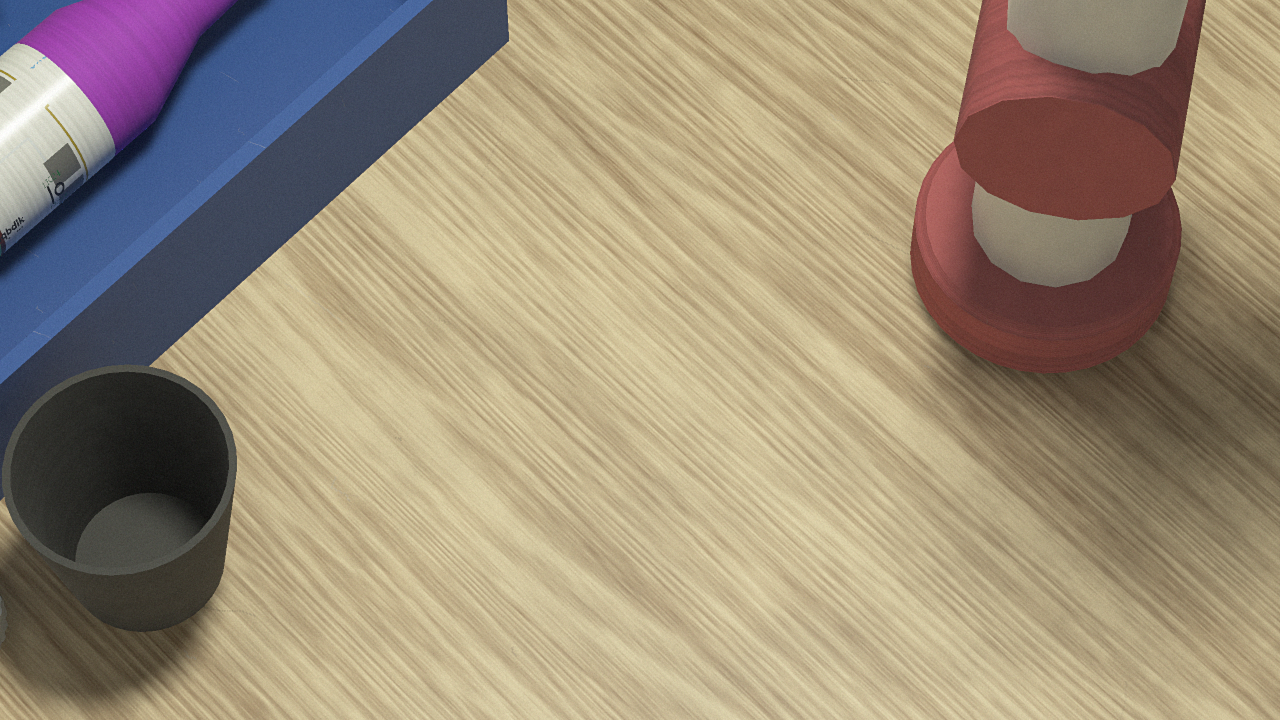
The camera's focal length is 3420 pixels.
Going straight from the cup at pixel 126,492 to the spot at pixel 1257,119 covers 0.49 metres.
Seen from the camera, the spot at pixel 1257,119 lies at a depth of 1.42 metres.
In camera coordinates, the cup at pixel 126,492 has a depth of 1.34 metres.
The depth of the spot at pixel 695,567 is 1.33 metres.
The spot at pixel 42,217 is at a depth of 1.37 metres.
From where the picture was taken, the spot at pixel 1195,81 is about 1.43 metres away.
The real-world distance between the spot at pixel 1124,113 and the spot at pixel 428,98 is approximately 0.33 metres.
